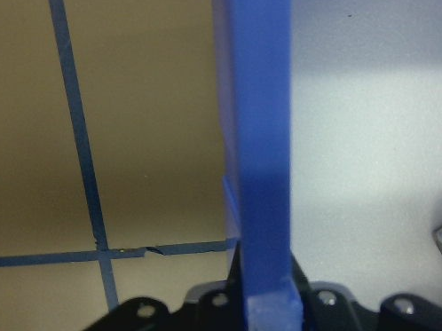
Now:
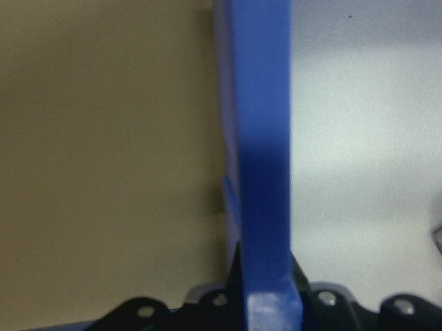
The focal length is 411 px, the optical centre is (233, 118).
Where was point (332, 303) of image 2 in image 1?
on the gripper
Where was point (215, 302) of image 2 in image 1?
on the gripper
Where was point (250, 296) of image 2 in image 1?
moved
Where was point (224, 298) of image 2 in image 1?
on the gripper
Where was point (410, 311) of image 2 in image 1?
on the gripper
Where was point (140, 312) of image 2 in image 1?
on the gripper
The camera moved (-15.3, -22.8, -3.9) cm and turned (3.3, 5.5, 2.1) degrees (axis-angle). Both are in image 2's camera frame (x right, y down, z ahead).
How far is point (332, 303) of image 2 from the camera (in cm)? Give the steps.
Same point in image 1: it moves with the camera, so can't triangulate
Estimated depth ≈ 11.0 cm
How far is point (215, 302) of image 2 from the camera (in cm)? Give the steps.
Same point in image 1: it moves with the camera, so can't triangulate
Estimated depth ≈ 11.1 cm
